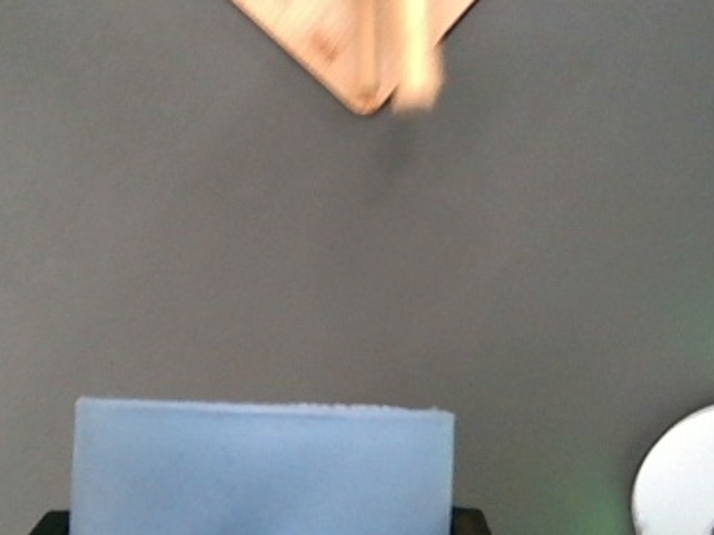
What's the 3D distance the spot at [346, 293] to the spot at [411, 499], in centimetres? approx 41.1 centimetres
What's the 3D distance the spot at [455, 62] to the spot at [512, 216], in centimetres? approx 11.3 centimetres
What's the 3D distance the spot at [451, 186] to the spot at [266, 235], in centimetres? approx 13.3 centimetres
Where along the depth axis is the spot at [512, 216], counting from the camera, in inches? It's roughly 20.8 inches from the lens.
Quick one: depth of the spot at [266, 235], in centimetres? Roughly 52.0 centimetres.
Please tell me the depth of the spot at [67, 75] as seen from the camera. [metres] Approximately 0.485 metres.
